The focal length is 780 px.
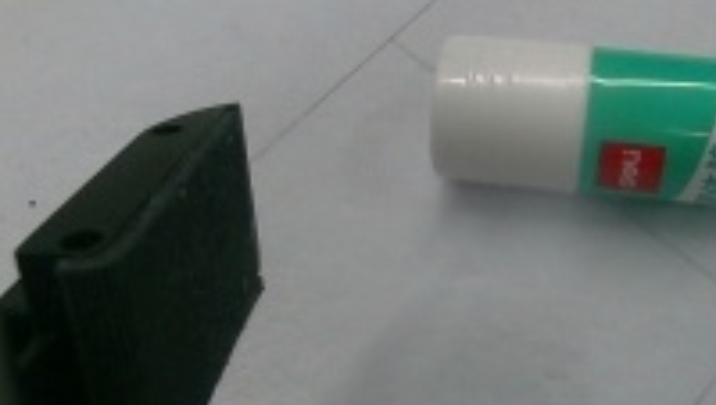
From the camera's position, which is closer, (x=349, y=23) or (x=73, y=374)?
(x=73, y=374)

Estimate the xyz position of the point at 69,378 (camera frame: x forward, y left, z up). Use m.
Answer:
(0.079, 0.028, -0.017)

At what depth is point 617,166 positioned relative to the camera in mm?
125

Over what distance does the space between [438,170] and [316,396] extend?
0.04 meters

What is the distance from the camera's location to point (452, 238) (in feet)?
0.47

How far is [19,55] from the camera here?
7.27 inches

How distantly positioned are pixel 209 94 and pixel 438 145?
58mm

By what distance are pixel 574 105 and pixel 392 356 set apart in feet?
0.18

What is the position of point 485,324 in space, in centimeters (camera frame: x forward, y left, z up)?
(13.6, -2.3, -2.2)

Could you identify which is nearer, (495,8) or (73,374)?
(73,374)

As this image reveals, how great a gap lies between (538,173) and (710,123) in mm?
29

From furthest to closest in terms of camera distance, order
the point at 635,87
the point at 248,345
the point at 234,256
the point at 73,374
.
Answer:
the point at 248,345 > the point at 635,87 > the point at 234,256 > the point at 73,374

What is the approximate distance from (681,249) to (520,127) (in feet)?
0.12

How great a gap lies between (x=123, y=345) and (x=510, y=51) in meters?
0.08

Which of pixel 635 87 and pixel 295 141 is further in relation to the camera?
pixel 295 141

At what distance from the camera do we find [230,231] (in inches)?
3.91

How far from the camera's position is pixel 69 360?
79mm

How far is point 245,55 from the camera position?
0.17 m

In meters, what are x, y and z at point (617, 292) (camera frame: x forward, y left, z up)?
(0.133, -0.046, -0.016)

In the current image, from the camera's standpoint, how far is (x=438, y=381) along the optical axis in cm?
13.3

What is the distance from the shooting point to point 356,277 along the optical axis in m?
0.14

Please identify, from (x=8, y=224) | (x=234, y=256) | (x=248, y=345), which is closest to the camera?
(x=234, y=256)

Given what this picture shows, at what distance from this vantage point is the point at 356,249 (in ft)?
0.48
